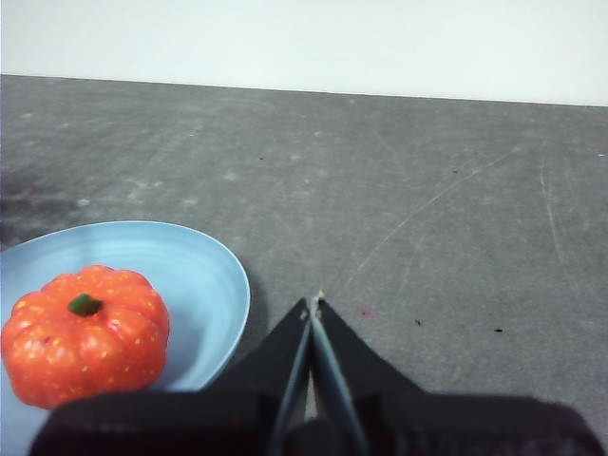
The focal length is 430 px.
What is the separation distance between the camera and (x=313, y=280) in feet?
1.078

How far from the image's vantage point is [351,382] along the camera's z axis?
8.2cm

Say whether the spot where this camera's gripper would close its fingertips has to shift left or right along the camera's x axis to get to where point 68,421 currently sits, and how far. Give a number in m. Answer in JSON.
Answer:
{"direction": "left", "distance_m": 0.029}

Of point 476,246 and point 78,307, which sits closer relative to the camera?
point 78,307

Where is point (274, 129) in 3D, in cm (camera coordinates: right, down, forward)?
(-5.2, -13.4, 59.0)

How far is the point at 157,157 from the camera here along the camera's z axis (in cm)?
50.8

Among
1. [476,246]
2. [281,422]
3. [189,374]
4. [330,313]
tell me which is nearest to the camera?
[281,422]

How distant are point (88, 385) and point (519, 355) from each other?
0.804 feet

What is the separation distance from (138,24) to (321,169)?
47.9 cm

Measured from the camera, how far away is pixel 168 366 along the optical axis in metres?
0.259

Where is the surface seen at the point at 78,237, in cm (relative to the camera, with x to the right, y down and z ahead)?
(-18.1, 0.9, 33.4)

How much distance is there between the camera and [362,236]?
0.378 meters

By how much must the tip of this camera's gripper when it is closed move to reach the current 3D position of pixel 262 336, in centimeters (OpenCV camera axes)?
(-3.2, 4.7, 14.8)

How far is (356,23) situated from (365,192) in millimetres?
374

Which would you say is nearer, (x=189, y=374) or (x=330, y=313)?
(x=330, y=313)

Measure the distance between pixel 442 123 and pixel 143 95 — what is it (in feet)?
1.575

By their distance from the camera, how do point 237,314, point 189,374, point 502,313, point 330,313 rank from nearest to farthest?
point 330,313
point 189,374
point 237,314
point 502,313

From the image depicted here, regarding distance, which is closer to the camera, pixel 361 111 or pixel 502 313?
pixel 502 313

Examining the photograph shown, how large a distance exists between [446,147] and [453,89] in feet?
0.737

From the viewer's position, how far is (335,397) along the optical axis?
88 mm

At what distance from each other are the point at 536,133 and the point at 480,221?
27.2 centimetres

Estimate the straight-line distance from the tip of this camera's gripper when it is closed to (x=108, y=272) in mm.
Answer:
159

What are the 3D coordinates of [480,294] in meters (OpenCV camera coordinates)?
(0.124, 0.050, 0.317)

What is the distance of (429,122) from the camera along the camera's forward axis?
626mm

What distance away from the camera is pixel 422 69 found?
70.9cm

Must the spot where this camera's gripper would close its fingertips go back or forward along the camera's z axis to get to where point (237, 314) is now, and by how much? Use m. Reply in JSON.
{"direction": "forward", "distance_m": 0.146}

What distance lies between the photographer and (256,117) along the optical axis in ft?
2.067
